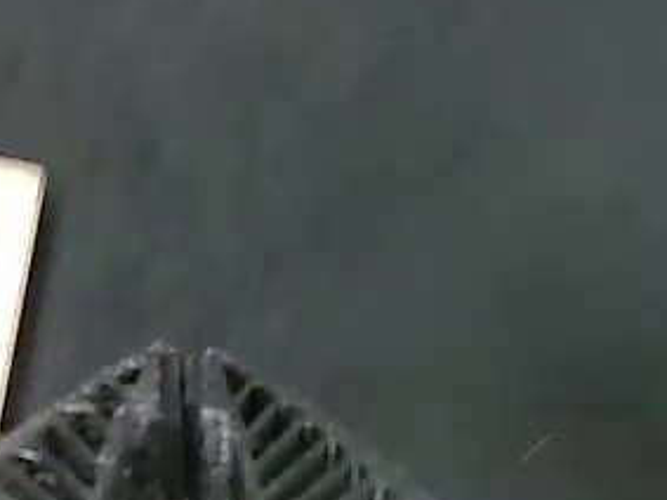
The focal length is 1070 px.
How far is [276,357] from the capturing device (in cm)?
27.3

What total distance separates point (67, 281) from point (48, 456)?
0.167 metres

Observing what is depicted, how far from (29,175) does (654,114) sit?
17.2cm

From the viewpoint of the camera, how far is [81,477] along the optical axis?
10.6cm

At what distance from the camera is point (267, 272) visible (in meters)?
0.277

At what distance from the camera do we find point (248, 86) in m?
0.288

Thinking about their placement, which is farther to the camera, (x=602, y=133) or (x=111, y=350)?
(x=602, y=133)

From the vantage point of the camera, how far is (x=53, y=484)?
0.339ft

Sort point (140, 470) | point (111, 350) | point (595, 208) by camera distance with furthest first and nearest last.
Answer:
1. point (595, 208)
2. point (111, 350)
3. point (140, 470)

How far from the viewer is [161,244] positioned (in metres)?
0.274

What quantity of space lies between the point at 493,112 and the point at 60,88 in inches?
4.65

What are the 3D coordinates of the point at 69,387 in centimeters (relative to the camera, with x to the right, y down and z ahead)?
(-6.6, 3.4, 26.2)

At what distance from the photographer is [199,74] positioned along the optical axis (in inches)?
11.28

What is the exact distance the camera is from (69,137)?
276 mm

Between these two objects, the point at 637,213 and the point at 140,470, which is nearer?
the point at 140,470

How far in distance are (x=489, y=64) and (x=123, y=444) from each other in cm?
21.4

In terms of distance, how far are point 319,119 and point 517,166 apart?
0.183 ft

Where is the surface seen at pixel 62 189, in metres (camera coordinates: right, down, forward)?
(-0.070, -0.016, 0.273)

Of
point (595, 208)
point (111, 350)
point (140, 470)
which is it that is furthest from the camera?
point (595, 208)

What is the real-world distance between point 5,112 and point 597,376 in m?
0.170

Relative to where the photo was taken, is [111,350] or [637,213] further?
[637,213]

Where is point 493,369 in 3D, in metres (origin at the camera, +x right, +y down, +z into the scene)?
(0.041, 0.031, 0.282)

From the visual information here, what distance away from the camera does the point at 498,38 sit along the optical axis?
0.304 m
